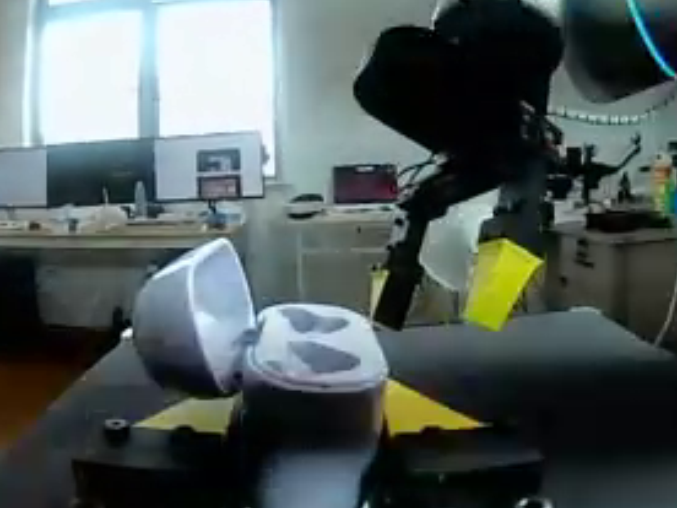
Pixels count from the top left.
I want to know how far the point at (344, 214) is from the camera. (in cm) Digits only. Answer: 239.7
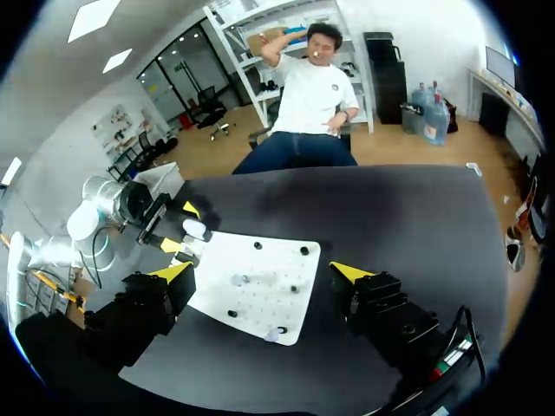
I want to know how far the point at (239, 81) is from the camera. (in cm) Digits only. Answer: 297.9
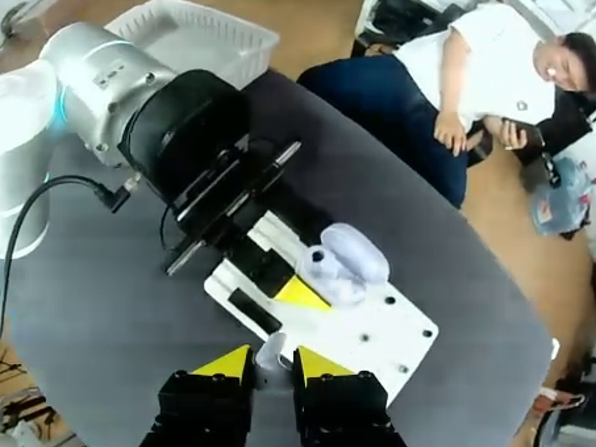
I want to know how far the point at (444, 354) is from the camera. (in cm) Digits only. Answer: 34.7
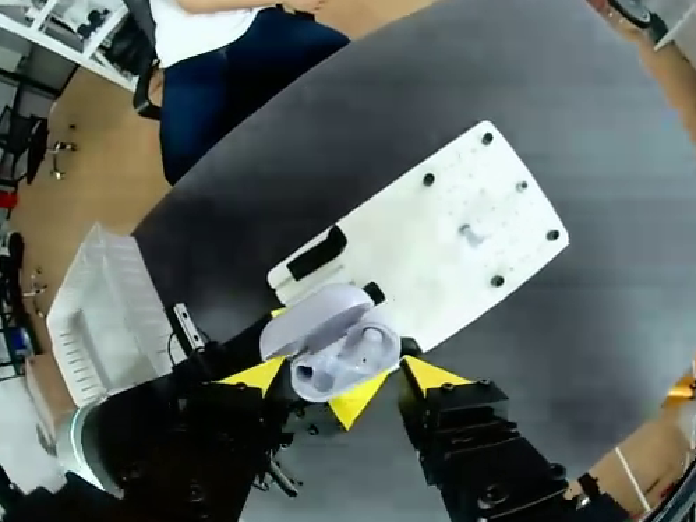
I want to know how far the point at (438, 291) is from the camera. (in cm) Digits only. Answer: 28.0
